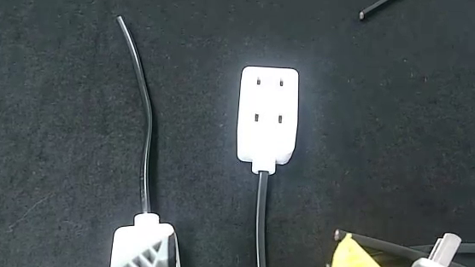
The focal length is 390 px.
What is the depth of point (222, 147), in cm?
20.7
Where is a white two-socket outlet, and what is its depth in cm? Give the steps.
Pixel: (268, 89)
Opposite edges: (265, 169), (270, 67)
Span in pixels = sqrt((270 - 265)^2 + (169 - 67)^2) = 102 px
True span: about 5.3 cm
Depth = focal length * true span / span in pixels = 390 * 5.3 / 102 = 20.3 cm
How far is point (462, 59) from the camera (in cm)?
22.5
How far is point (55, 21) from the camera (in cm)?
24.0
